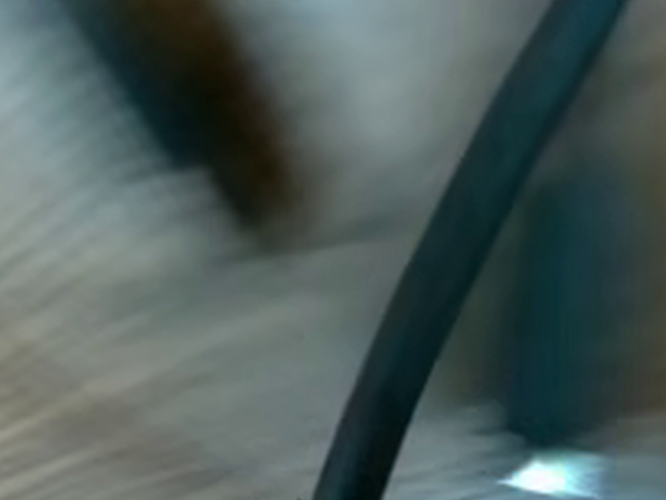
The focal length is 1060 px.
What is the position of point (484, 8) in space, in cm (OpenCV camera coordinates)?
(1.3, -2.1, 9.3)

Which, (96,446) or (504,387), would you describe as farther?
(96,446)

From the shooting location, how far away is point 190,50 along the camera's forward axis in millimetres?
111

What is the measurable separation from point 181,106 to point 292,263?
0.069ft

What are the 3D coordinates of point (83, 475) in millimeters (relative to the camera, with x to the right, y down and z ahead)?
(-34, 31, 147)

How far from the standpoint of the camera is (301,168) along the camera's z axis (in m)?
0.109

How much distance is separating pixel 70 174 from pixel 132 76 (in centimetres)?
1.7

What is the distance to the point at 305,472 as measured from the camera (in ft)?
0.409

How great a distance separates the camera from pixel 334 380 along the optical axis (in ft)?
0.385

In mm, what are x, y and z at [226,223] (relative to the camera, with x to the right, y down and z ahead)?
(-12, -3, 117)

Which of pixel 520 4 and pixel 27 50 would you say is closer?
pixel 520 4

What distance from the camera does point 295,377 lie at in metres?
0.120

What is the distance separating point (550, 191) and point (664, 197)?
0.033 ft

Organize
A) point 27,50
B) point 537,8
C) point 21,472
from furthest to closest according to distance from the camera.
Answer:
point 21,472, point 27,50, point 537,8

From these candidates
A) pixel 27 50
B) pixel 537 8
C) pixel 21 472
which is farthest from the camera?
pixel 21 472

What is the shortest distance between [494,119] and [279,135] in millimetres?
24

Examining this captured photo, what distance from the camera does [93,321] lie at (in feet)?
0.441

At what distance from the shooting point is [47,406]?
145mm

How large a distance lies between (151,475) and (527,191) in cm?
6.8

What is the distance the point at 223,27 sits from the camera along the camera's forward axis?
4.25 inches

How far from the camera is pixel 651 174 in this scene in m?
0.091
